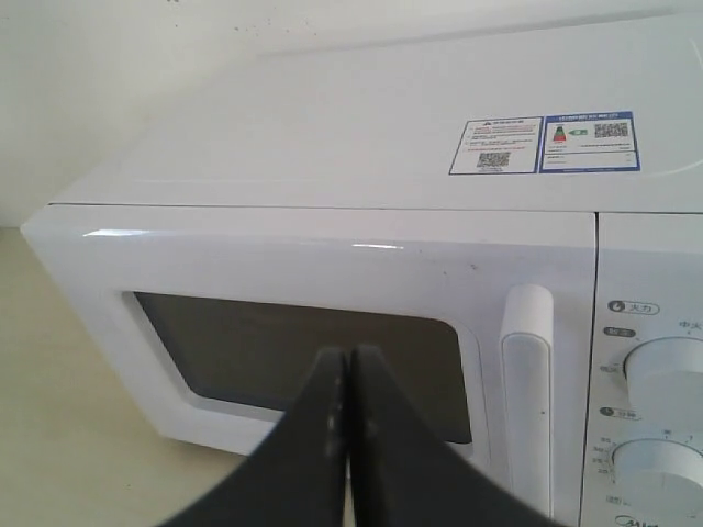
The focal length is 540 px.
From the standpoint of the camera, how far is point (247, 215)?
0.309 metres

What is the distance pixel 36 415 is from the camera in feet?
1.856

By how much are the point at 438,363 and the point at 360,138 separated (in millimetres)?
153

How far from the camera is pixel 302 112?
0.423 m

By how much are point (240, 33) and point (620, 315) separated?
1.641ft

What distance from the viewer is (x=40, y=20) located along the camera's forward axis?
26.89 inches

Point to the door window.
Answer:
(297, 351)

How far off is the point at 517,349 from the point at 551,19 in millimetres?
363

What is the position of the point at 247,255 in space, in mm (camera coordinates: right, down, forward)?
(-56, 8, 299)

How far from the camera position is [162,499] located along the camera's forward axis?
0.457 meters

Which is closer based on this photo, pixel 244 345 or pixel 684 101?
pixel 684 101

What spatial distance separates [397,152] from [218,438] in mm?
288

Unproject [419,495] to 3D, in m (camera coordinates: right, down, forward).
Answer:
(0.008, 0.030, 0.065)

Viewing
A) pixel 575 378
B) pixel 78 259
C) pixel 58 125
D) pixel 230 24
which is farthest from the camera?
pixel 58 125

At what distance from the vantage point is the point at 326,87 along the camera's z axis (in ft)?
1.505

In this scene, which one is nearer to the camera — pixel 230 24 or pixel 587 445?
pixel 587 445

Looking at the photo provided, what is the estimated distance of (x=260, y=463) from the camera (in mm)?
73

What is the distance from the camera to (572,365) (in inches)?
10.50
